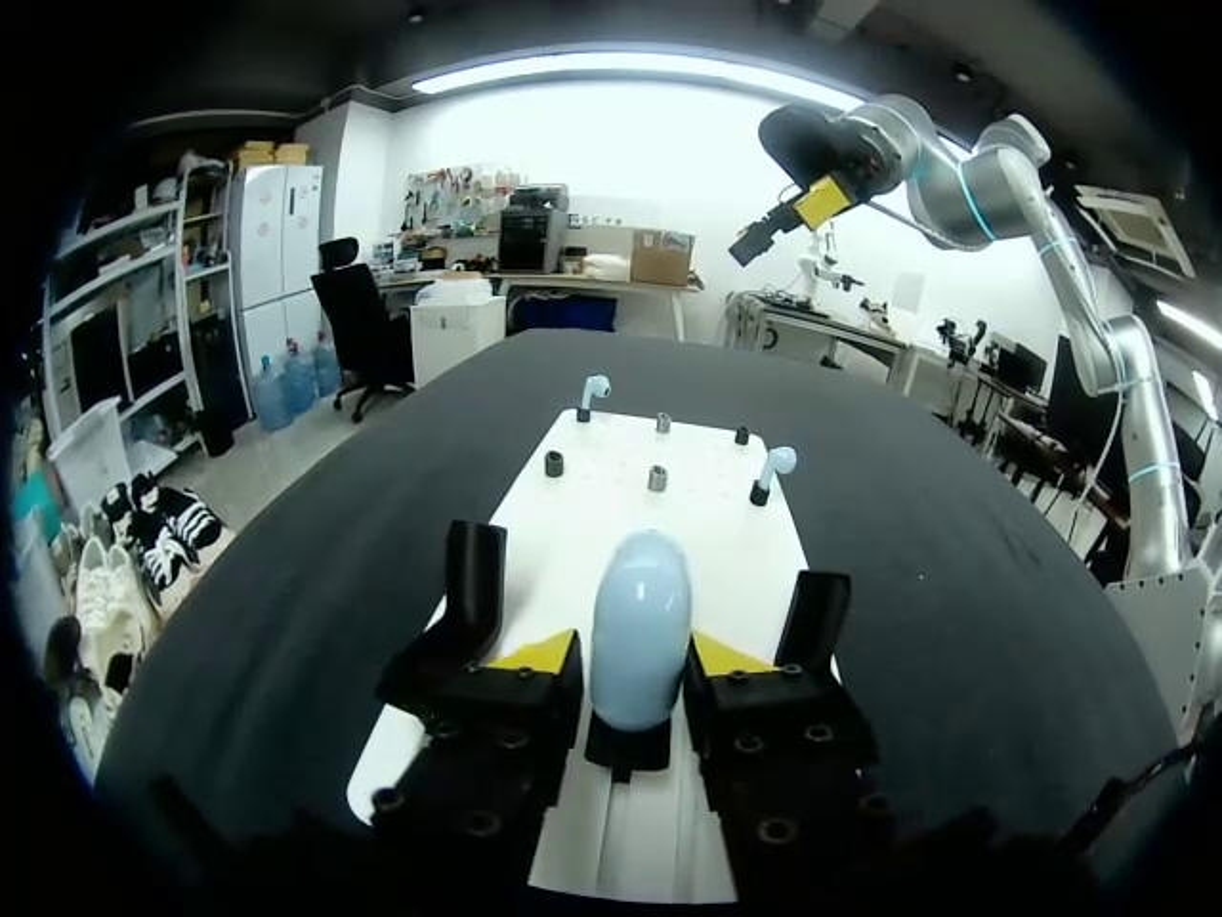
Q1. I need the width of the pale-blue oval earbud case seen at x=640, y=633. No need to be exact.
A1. Just about 2 cm.

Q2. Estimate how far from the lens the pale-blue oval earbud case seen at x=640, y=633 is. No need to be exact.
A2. Its depth is about 9 cm.

